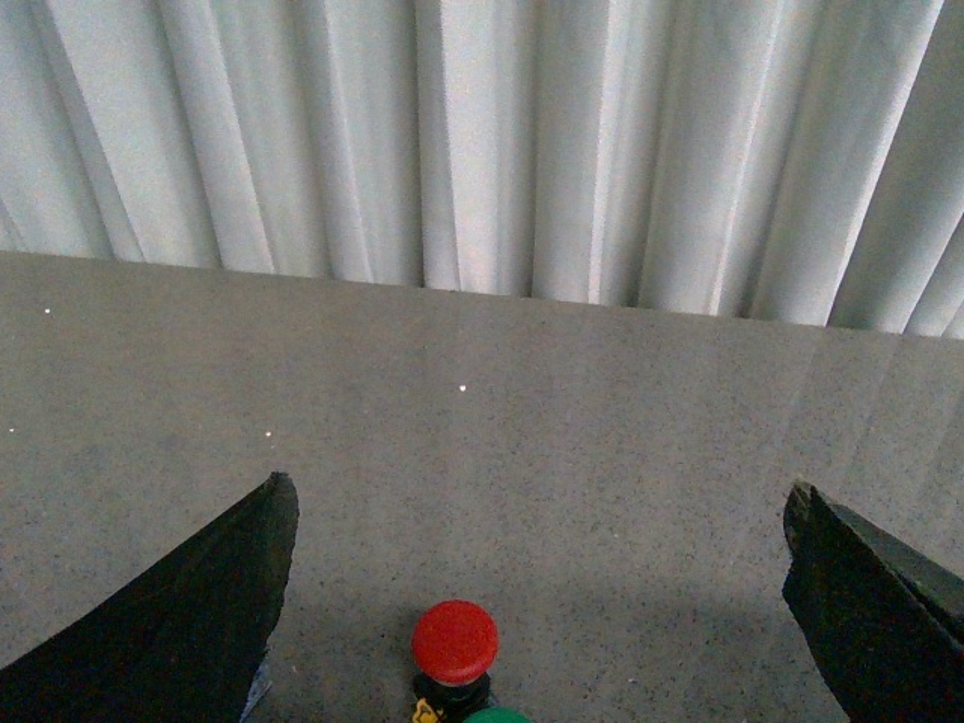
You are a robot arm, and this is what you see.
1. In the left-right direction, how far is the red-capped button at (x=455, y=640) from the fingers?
Measured sideways from the fingers, the position of the red-capped button at (x=455, y=640) is 2.0 cm left.
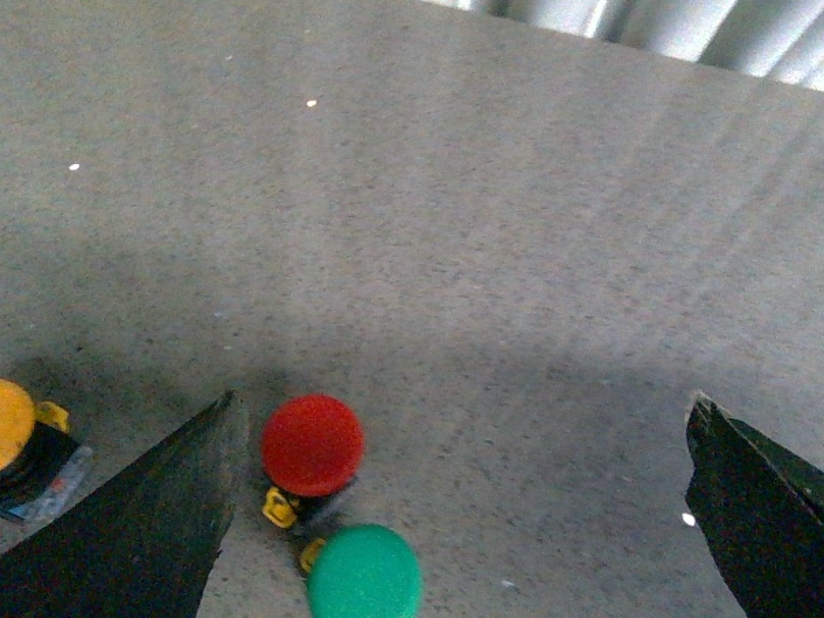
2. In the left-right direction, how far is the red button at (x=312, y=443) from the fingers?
Measured sideways from the fingers, the position of the red button at (x=312, y=443) is 4.6 cm left.
